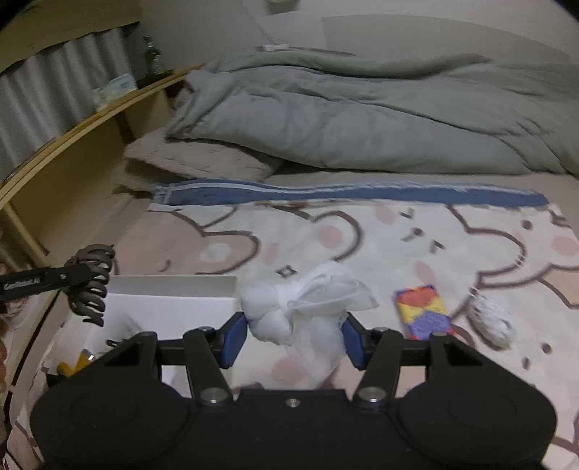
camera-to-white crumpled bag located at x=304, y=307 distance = 12.7 cm
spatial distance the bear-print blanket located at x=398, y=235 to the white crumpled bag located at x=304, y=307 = 33.5 cm
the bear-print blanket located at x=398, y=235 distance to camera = 41.5 cm
